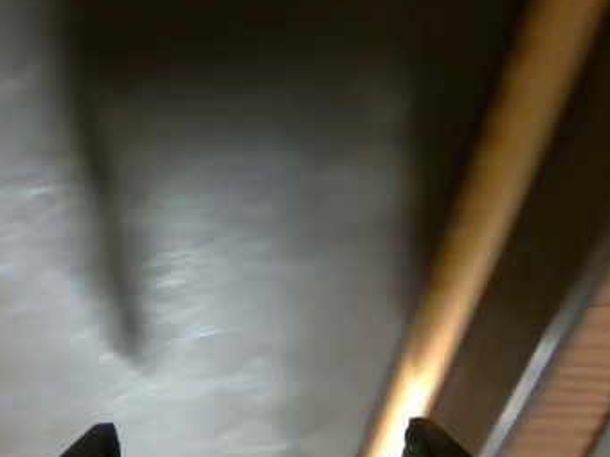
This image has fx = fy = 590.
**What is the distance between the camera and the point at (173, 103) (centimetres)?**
8.3 cm

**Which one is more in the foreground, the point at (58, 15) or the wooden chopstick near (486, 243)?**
the point at (58, 15)

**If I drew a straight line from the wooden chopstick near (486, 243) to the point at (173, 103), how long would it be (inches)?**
2.3 in

